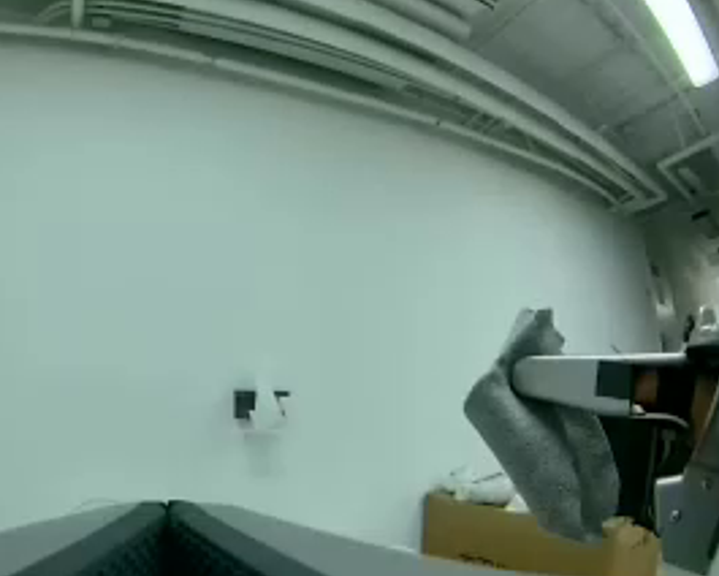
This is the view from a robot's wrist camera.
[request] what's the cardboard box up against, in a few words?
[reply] next to the white wall
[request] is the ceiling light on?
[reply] Yes, the ceiling light is on.
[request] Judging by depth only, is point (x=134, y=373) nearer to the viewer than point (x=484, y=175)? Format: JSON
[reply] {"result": true}
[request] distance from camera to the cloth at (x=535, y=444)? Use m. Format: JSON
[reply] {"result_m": 0.27}
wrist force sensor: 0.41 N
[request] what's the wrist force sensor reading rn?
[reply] The wrist force sensor reads 0.41 N.
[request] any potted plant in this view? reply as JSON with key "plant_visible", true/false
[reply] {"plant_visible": false}
